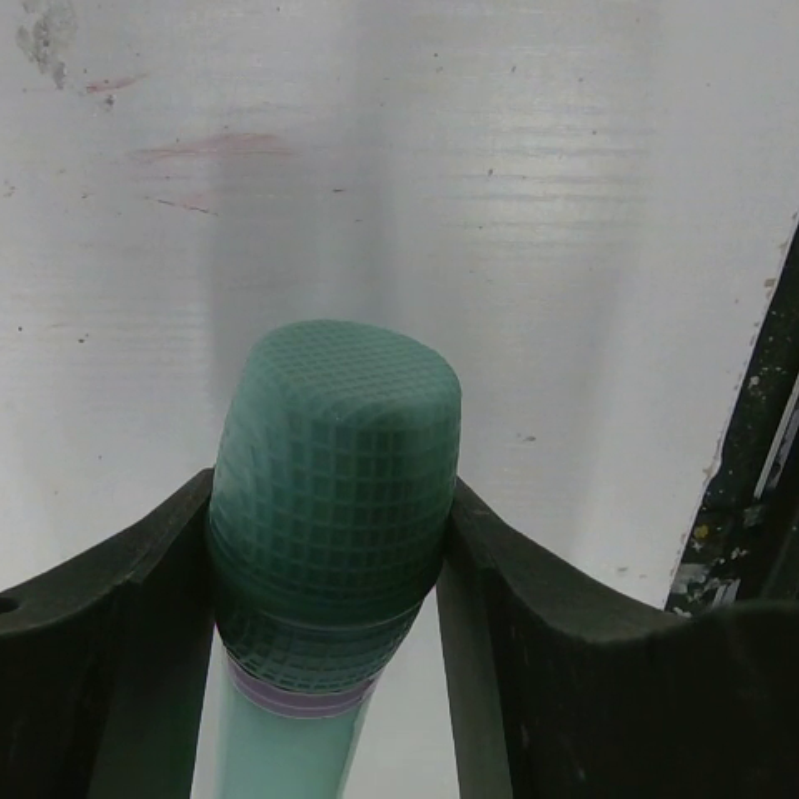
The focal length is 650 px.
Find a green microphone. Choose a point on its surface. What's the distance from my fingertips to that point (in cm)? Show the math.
Where the fingertips would meet: pixel (332, 489), depth ≈ 14.9 cm
Green microphone: pixel (340, 448), depth ≈ 9.9 cm
Forward = object depth - fingertip depth = 9.9 - 14.9 = -5.0 cm
Right of the fingertips ≈ 0.3 cm
Down from the fingertips ≈ -1.2 cm
Distance = sqrt(forward^2 + right^2 + down^2) = sqrt((-5.0)^2 + 0.3^2 + (-1.2)^2) = 5.2 cm
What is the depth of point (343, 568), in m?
0.11
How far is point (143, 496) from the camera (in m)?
0.19
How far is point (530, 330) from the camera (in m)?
0.17
